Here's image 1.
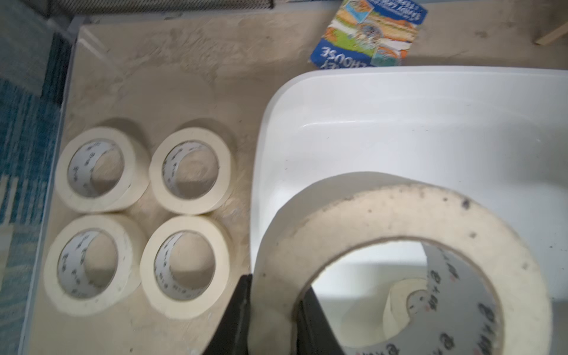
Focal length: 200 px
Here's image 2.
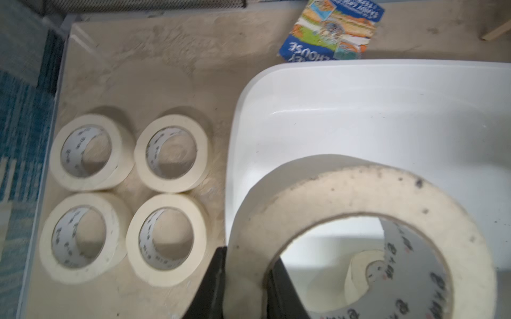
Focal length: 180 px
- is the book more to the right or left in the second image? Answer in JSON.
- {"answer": "right"}
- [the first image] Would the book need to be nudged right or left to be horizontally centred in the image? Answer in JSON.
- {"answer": "left"}
